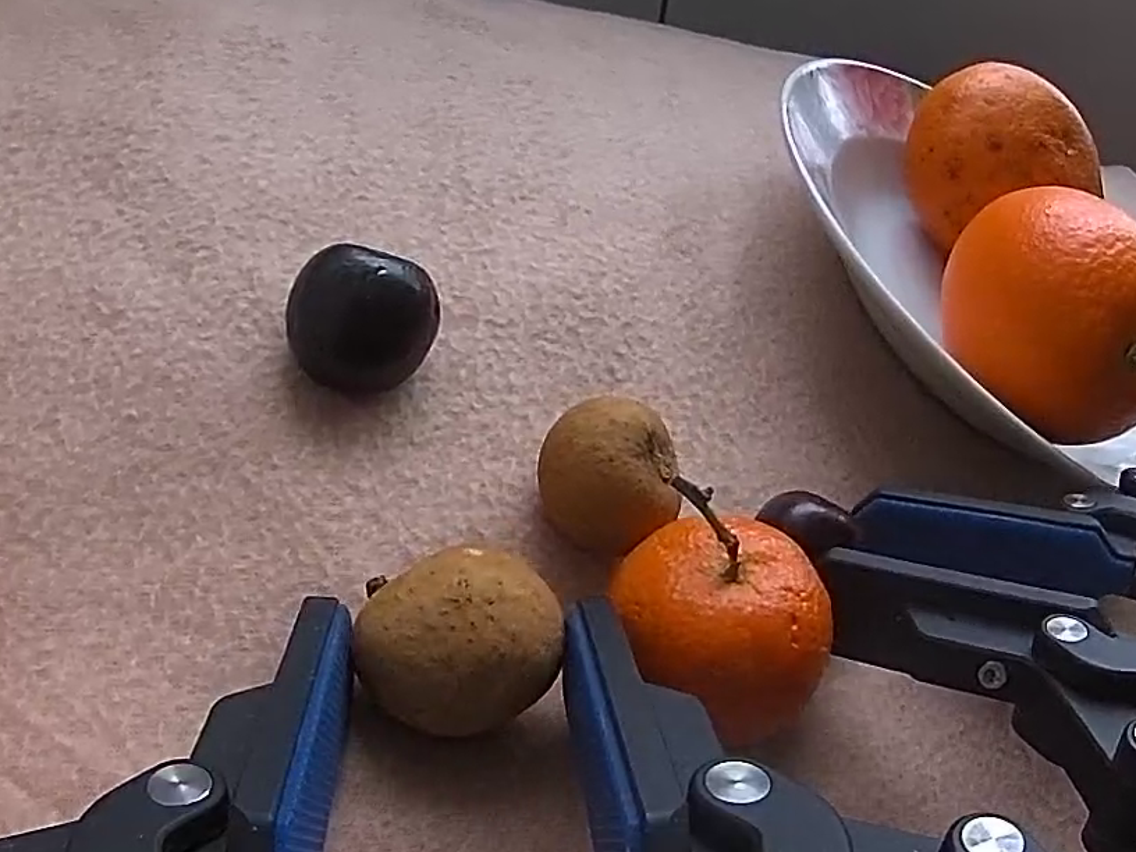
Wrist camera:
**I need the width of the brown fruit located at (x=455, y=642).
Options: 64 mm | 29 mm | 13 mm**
29 mm

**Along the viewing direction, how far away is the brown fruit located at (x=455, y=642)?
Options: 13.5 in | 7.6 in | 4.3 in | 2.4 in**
4.3 in

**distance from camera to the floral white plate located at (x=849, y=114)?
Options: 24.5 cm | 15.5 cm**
24.5 cm

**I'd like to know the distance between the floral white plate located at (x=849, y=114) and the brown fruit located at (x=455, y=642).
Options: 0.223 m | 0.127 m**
0.223 m

